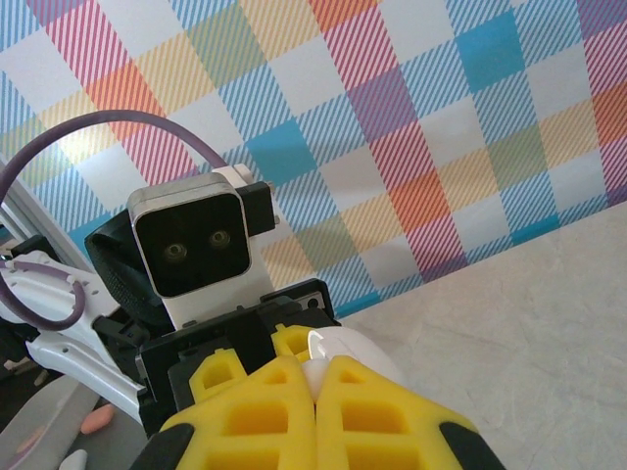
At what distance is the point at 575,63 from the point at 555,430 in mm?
526

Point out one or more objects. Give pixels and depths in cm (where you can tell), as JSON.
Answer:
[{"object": "earbud", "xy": [315, 376], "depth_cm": 8.1}, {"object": "lid", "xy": [361, 355]}]

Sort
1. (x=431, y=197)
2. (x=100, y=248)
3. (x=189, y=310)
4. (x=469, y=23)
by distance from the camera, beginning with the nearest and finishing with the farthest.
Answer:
(x=189, y=310)
(x=100, y=248)
(x=469, y=23)
(x=431, y=197)

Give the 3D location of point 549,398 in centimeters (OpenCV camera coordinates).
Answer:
(25.3, 17.0, 40.1)

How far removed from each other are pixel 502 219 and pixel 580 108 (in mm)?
210

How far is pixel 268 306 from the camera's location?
175 mm

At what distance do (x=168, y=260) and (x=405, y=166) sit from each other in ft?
1.778

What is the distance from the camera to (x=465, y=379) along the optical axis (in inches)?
18.29

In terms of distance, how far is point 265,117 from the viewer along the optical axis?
1.936 feet

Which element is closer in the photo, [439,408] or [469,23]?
[439,408]

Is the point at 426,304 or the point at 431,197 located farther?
the point at 431,197

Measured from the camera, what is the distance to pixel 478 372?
18.27 inches

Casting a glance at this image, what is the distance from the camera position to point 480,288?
1.923ft

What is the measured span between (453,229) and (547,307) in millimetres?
219

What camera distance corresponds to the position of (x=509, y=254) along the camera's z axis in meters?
0.623

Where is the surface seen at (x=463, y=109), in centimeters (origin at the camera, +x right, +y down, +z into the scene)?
(24.3, -19.9, 60.0)

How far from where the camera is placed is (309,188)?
63.9 cm

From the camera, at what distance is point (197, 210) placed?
0.144m
